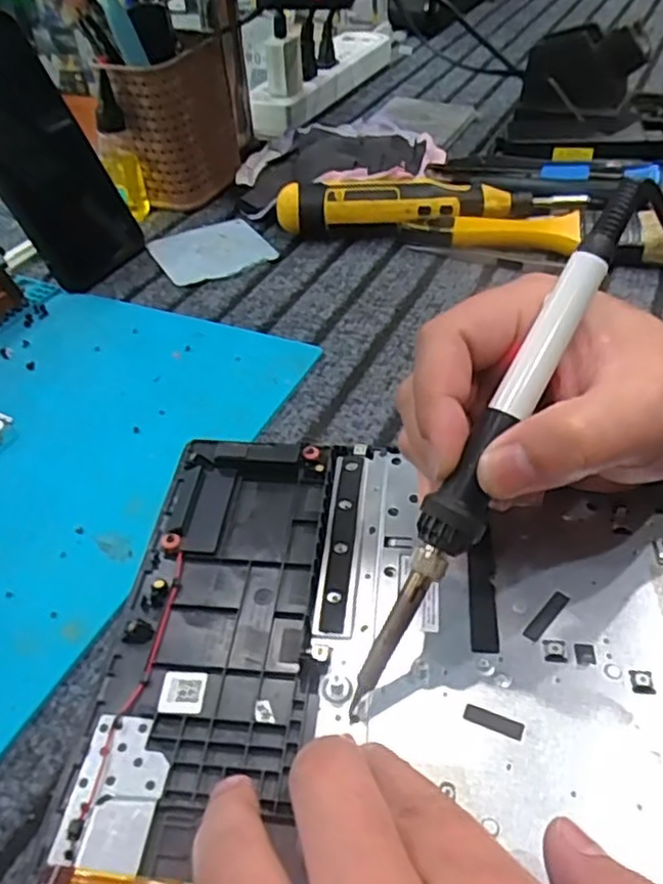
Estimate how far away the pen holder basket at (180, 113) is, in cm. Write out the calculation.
Edge pixels: (162, 62), (196, 209)
True span across the view ~ 11.8 cm
Apparent span = sqrt((196 - 162)**2 + (209 - 62)**2) = 151 px
Focal length ~ 700 px
Depth = focal length * true span / apparent span = 700 * 11.8 / 151 = 54.7 cm
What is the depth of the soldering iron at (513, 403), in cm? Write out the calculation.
Edge pixels: (658, 186), (350, 714)
True span across the view ~ 20.8 cm
Apparent span = sqrt((658 - 350)**2 + (714 - 186)**2) = 611 px
Depth = focal length * true span / apparent span = 700 * 20.8 / 611 = 23.8 cm
